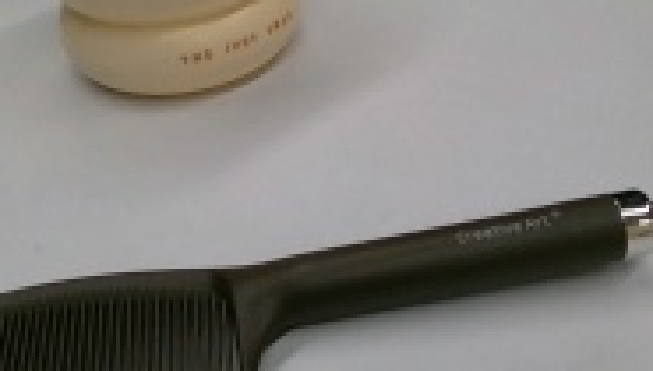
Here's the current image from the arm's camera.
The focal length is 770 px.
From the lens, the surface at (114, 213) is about 9.9 inches away.
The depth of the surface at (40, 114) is 11.8 inches.
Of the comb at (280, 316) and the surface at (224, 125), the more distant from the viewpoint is the surface at (224, 125).
